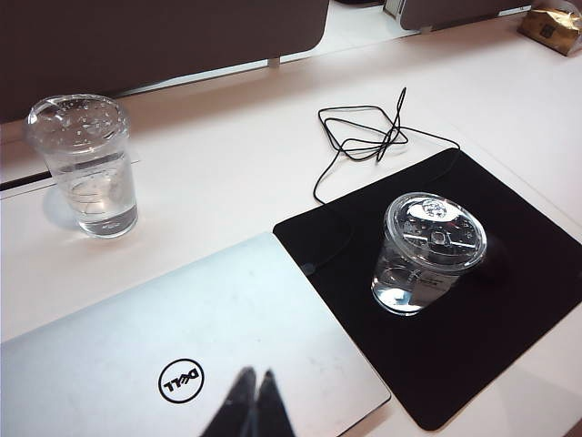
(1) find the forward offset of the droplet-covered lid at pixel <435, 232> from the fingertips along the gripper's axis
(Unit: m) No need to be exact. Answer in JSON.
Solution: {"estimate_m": 0.27}
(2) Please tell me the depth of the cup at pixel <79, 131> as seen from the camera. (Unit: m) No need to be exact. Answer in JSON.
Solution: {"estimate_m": 0.40}
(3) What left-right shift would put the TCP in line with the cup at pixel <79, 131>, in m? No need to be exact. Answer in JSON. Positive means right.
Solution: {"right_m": -0.20}
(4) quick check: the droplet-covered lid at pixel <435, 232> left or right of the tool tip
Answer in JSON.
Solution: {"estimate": "right"}
